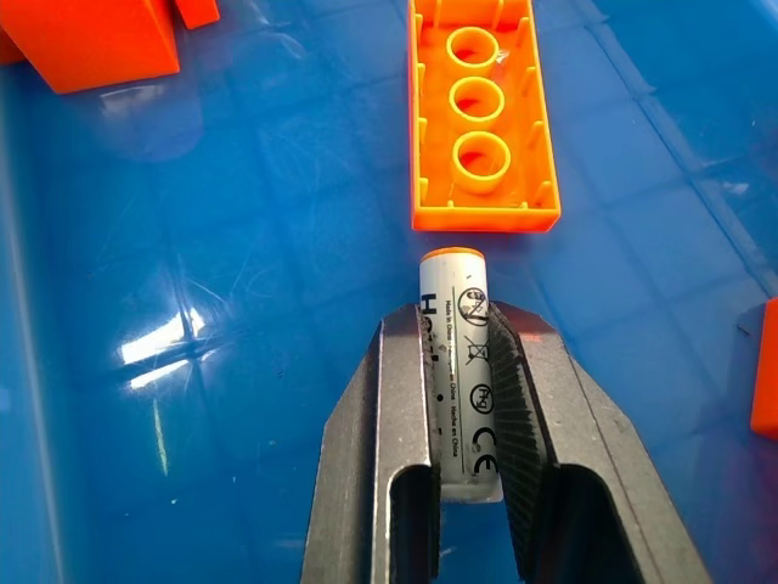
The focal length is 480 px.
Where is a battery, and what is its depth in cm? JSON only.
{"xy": [455, 366], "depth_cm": 9.0}
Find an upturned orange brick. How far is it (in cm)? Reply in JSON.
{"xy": [484, 117], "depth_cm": 11.4}
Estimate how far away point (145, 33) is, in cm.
11.6
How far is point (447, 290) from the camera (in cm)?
9.7
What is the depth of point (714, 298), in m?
0.12
